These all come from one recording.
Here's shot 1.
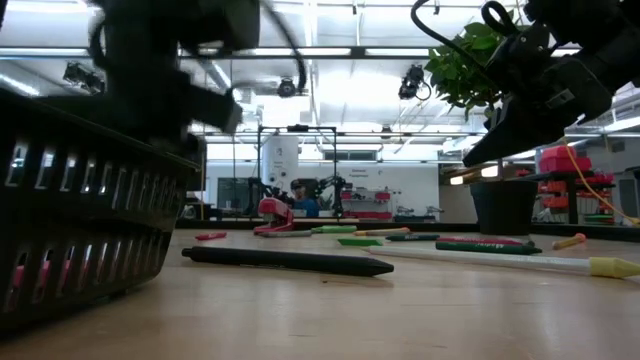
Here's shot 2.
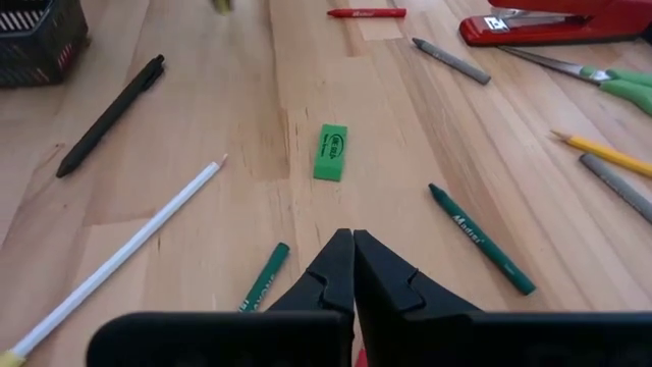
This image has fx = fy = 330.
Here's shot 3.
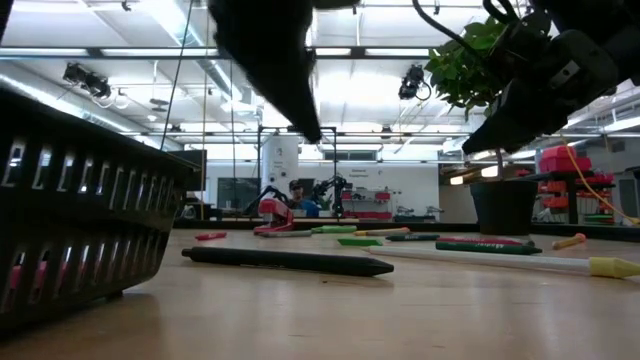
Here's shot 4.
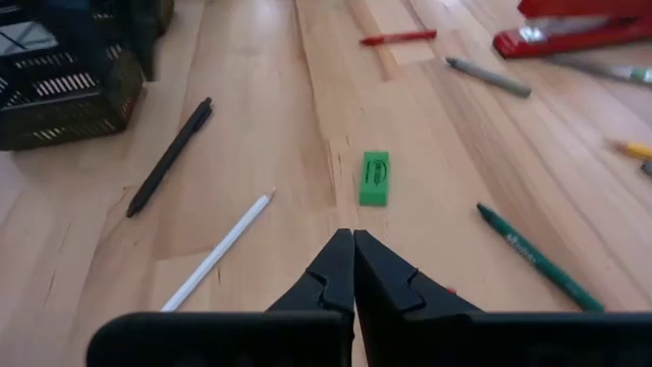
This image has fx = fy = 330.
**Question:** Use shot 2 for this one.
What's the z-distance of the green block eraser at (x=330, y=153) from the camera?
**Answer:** About 24.4 centimeters.

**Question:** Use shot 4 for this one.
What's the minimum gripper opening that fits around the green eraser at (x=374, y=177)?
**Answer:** About 2.1 centimeters.

